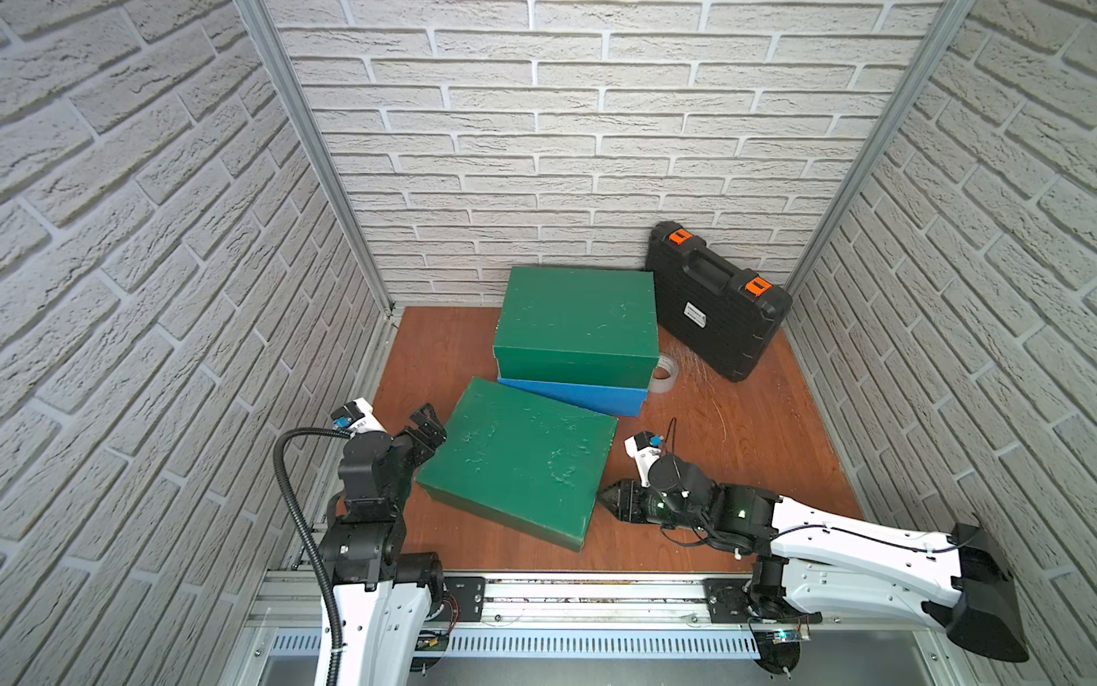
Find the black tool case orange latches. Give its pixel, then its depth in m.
(706, 302), 0.992 m
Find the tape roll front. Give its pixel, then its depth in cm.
(663, 385), 104.7 cm
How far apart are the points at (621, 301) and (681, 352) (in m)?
0.318
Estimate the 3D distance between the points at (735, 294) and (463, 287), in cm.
76.3
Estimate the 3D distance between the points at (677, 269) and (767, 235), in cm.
29.6
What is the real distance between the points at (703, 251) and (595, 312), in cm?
30.7
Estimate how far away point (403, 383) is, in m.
1.062
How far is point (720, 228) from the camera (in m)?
1.079
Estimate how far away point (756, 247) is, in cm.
112.1
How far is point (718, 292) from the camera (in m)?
0.937
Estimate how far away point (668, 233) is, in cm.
100.5
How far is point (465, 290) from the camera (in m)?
1.247
